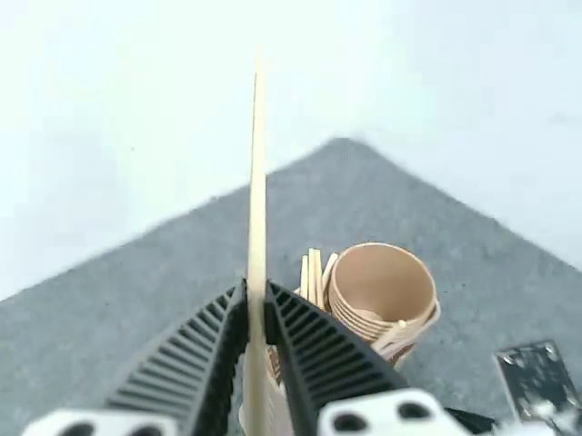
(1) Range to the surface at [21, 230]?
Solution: 42.4 centimeters
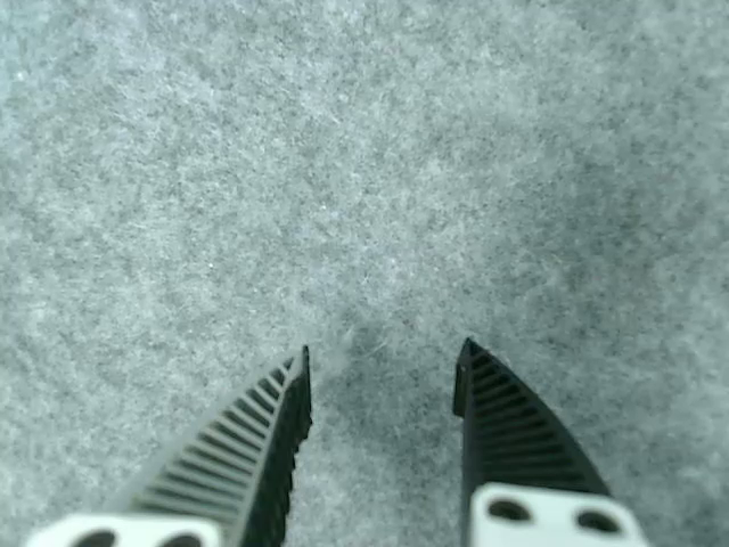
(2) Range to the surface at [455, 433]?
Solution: 14.1 centimeters
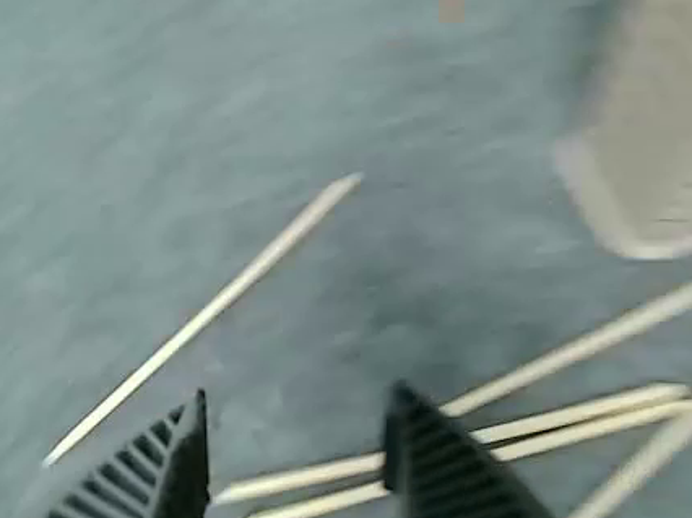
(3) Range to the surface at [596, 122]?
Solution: 33.6 centimeters
